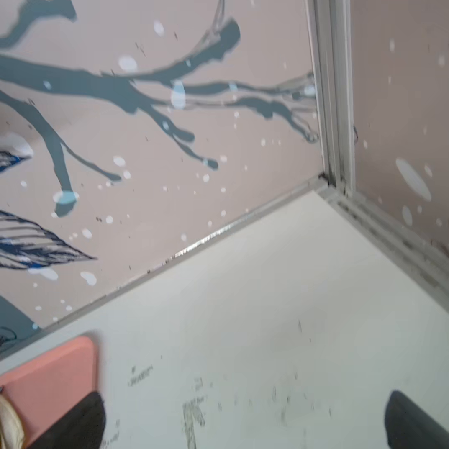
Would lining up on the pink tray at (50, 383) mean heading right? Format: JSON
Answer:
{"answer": false}
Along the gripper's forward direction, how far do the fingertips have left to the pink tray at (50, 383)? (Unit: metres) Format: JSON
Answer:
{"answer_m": 0.190}
